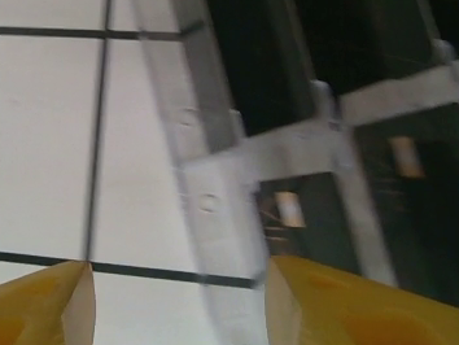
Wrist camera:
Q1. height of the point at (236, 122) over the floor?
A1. 1.4in

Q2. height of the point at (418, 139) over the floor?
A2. 3.0in

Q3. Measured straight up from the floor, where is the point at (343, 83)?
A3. 2.6in

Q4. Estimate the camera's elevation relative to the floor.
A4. 8.5in

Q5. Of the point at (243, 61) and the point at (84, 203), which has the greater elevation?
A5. The point at (243, 61)

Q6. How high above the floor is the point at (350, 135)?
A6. 2.4in

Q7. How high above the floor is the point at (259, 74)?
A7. 1.9in

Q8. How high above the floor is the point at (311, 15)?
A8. 2.5in

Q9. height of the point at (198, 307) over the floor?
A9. 0.0in

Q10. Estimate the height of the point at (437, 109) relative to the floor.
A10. 3.2in

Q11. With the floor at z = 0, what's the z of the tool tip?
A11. 4.8in

